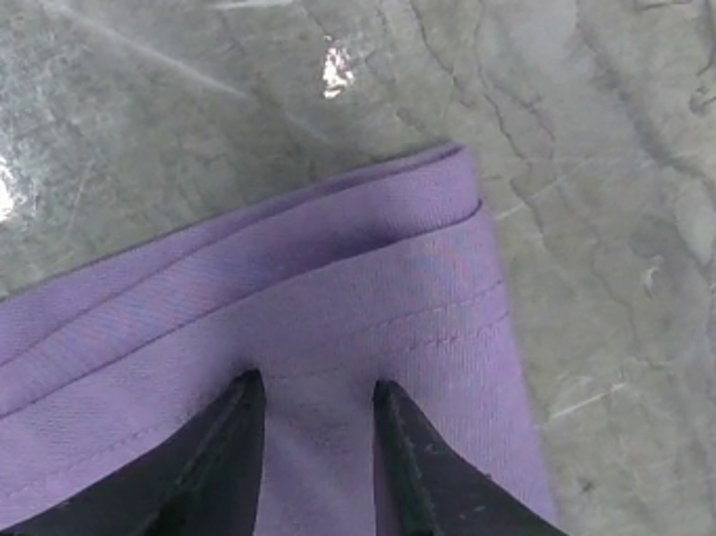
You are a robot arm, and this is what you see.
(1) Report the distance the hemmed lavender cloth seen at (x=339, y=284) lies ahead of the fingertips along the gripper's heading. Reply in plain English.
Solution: Approximately 1.4 cm.
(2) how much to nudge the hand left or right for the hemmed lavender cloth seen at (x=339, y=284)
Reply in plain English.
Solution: From here, 0.4 cm to the right.
